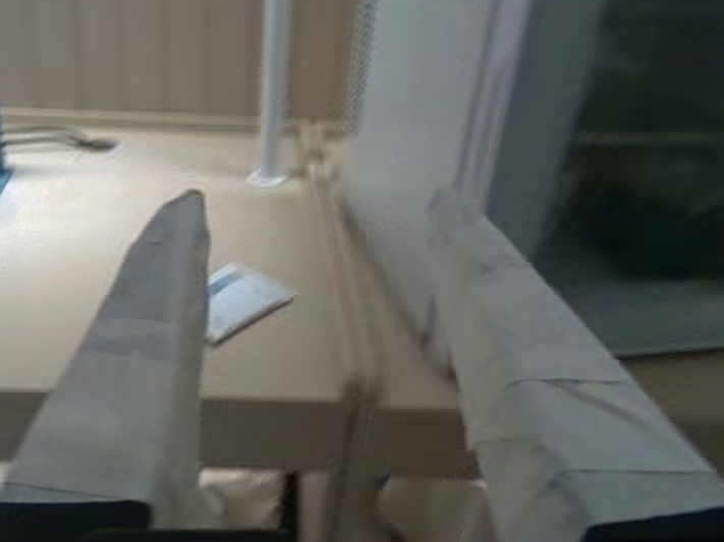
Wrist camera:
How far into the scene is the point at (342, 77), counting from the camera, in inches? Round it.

Around 45 in.

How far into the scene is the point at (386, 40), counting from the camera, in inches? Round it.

Around 28 in.

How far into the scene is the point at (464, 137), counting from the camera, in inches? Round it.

Around 22 in.

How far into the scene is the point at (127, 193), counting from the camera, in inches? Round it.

Around 35 in.

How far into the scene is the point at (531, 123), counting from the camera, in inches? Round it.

Around 21 in.

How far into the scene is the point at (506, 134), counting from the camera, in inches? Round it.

Around 21 in.

